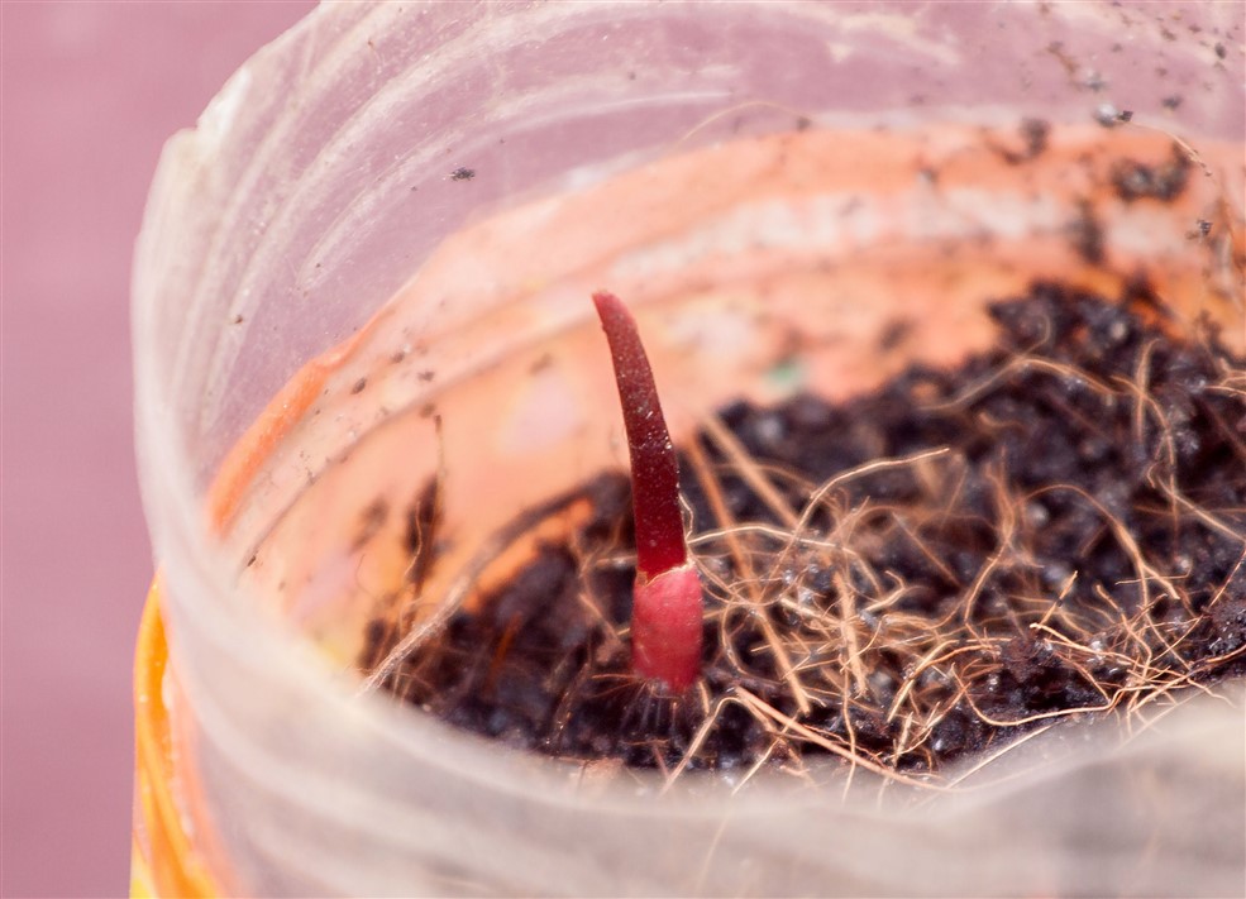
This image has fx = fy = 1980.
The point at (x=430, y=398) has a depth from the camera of 6.1 inches.
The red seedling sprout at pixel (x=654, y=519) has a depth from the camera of 5.1 inches.
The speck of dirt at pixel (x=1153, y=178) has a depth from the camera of 6.5 inches.
